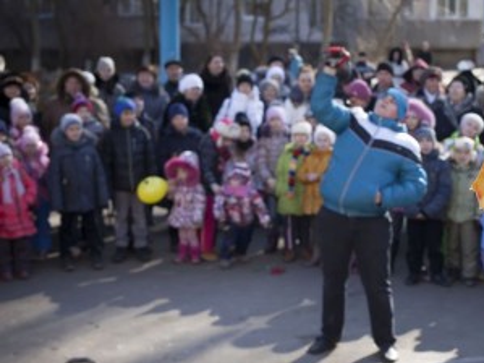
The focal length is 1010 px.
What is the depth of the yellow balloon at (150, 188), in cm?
1018.0
